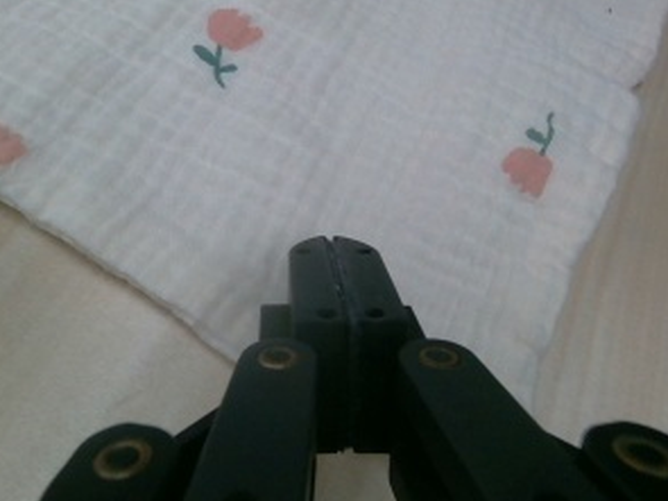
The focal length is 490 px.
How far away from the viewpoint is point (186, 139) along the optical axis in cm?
12.5

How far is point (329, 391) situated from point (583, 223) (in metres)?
0.102

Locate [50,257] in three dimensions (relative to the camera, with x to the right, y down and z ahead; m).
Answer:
(-0.063, 0.002, 0.104)

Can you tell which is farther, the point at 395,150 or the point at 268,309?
the point at 395,150

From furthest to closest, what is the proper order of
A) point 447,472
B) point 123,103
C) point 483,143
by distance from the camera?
point 483,143 → point 123,103 → point 447,472

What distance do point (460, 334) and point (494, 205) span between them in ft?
0.132

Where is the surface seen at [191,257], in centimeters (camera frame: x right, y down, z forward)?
(-3.3, 0.2, 11.2)

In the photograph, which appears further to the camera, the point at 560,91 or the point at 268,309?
the point at 560,91

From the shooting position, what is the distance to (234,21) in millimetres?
146

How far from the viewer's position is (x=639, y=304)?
0.455 feet

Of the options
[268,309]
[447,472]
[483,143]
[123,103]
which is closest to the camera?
[447,472]

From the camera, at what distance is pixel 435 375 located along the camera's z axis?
0.068m

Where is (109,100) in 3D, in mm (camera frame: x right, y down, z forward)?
(-59, -39, 124)

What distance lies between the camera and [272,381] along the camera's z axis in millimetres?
67

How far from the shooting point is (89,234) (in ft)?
0.354

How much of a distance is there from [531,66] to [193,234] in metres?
0.126

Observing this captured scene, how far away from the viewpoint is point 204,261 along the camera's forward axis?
0.112m

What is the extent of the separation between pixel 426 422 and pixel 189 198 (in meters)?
0.080

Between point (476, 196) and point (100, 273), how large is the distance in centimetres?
10.0

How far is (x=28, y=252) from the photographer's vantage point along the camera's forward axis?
0.337ft

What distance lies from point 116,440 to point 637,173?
0.537 ft

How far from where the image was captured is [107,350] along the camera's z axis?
3.90 inches
